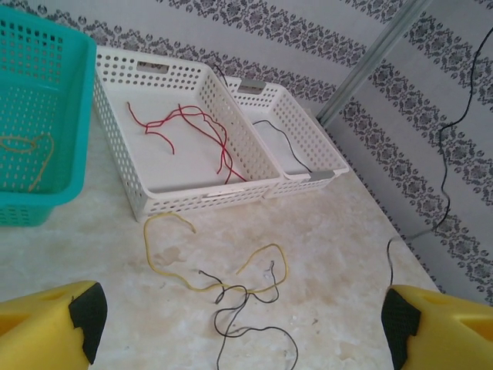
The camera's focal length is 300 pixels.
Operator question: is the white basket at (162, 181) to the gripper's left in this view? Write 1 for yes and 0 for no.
1
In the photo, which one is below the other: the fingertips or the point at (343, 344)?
The point at (343, 344)
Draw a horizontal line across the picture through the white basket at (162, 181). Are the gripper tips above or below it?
Below
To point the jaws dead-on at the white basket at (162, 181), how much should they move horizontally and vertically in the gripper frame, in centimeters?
Left 13.6 cm, then down 14.1 cm
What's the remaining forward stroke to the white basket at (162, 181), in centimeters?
Around 38.9 cm
